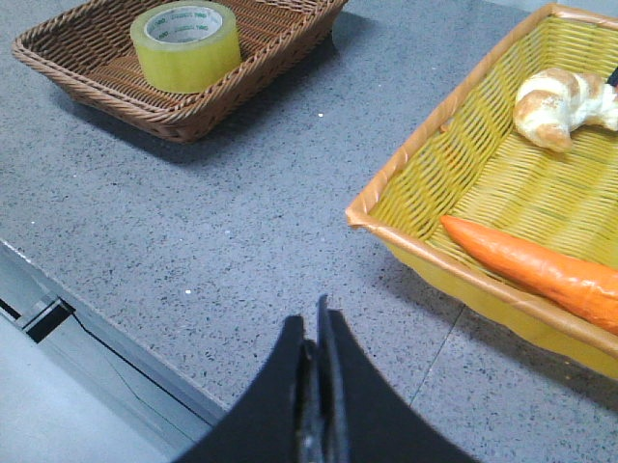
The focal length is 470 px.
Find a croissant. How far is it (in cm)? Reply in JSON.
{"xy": [560, 103], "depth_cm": 41.7}
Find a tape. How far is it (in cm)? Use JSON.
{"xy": [185, 45], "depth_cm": 47.5}
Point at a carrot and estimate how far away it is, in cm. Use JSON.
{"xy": [541, 271], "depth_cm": 31.1}
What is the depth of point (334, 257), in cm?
37.8
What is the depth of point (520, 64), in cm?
46.9
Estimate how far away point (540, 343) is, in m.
0.30
